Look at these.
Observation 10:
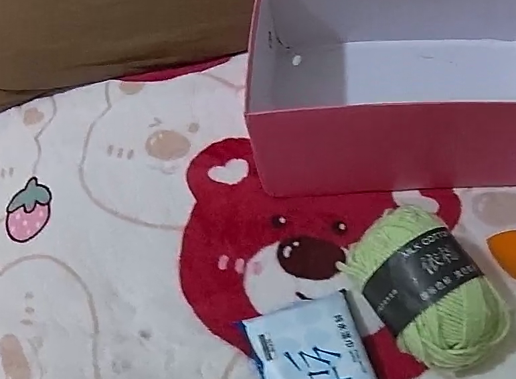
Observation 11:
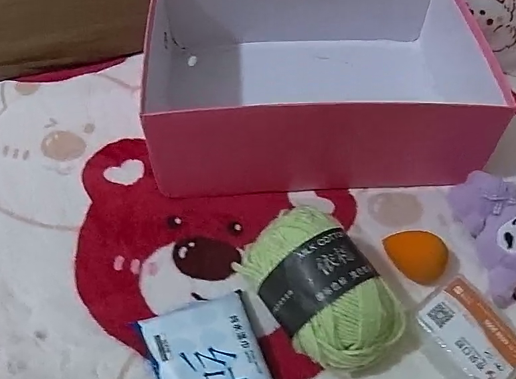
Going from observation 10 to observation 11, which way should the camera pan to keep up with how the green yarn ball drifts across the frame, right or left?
Left
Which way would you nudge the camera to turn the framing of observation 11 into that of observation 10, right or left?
Left
